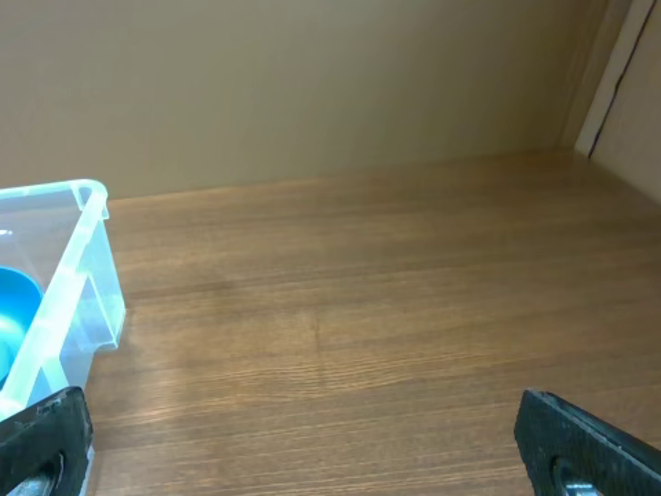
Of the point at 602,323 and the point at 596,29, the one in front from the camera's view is the point at 602,323.
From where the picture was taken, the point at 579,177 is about 66.0 centimetres away.
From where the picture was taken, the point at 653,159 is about 61.8 centimetres away.
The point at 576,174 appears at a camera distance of 66.8 centimetres.
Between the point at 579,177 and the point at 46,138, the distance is 74.3 centimetres.
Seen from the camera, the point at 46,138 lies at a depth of 57.0 centimetres.
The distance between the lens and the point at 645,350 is 40.4 centimetres.
